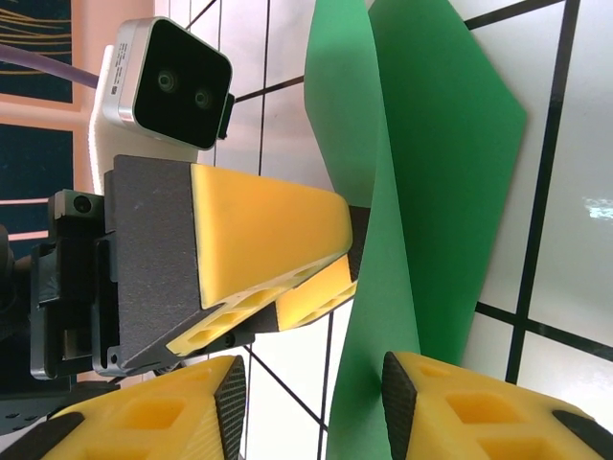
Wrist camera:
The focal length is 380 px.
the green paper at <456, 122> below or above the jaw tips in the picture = above
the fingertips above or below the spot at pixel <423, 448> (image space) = above
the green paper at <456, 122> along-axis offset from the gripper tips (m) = 0.076
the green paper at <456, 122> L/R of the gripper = right
